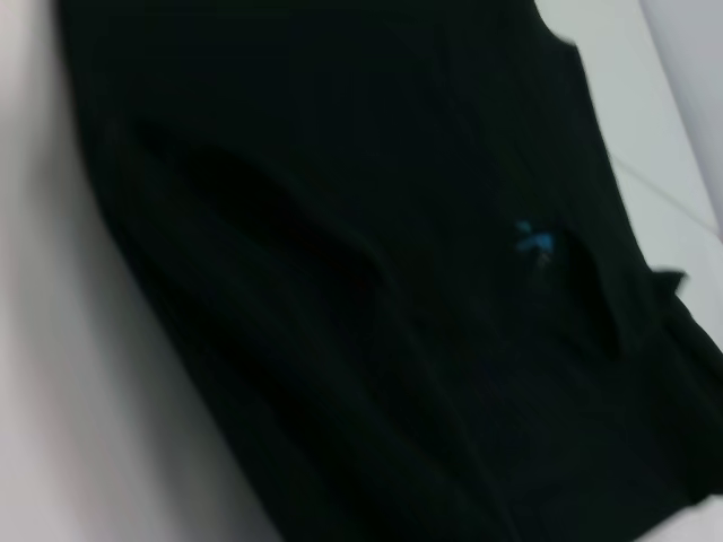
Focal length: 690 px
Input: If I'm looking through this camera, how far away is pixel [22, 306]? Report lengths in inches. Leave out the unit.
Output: 7.0
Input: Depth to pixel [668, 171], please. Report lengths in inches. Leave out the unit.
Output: 30.2
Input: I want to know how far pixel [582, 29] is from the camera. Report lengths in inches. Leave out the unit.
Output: 27.0
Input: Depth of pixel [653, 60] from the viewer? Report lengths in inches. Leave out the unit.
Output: 35.6
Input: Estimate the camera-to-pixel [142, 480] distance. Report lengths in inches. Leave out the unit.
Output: 7.5
